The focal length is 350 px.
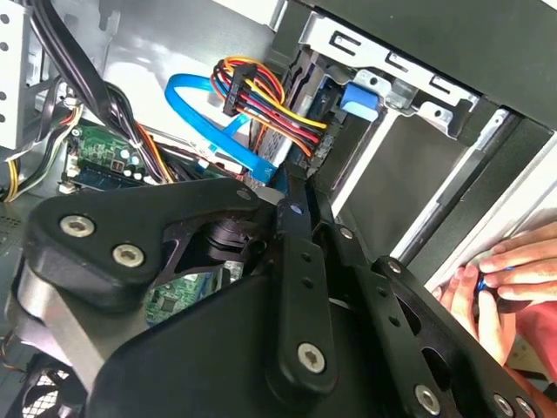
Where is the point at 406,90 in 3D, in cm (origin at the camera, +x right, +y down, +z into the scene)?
(5.9, -5.3, 15.5)

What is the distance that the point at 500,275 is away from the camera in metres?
0.386

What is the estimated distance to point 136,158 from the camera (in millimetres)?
305

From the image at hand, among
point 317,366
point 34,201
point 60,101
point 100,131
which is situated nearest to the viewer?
point 317,366

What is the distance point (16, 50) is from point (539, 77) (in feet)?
0.685

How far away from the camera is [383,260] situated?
118 mm

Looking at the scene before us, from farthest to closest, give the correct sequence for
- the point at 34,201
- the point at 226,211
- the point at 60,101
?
the point at 34,201 → the point at 60,101 → the point at 226,211

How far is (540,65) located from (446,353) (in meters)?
0.122

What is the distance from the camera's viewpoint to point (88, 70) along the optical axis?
0.175 meters

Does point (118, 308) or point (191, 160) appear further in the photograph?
point (191, 160)

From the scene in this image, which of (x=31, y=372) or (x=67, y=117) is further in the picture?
(x=31, y=372)

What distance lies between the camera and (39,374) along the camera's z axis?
0.334 meters

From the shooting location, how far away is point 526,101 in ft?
0.473

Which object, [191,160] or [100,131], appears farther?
[100,131]

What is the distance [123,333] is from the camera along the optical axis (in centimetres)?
6.5

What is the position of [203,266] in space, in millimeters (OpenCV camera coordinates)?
(-22, 18, 106)

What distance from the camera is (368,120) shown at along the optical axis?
0.166m

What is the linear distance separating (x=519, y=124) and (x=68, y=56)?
212 mm

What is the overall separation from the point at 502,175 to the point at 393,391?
137 mm

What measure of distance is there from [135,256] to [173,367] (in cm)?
2.4

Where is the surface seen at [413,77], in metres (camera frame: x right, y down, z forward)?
(0.057, -0.053, 0.142)

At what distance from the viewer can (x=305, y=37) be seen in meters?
0.132
